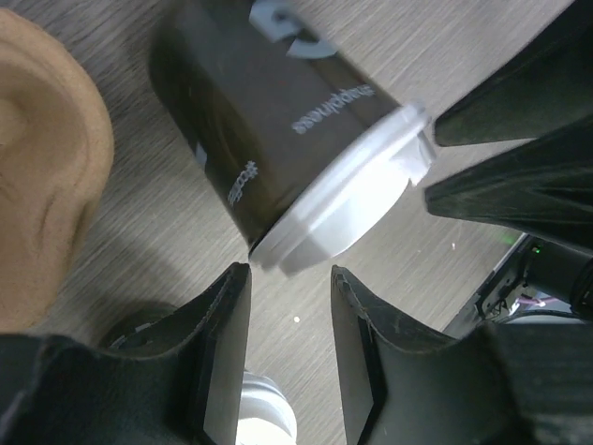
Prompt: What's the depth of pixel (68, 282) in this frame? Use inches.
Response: 7.2

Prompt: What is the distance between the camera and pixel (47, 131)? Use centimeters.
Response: 12.5

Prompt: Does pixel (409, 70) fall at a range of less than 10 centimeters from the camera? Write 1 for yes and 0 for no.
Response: 0

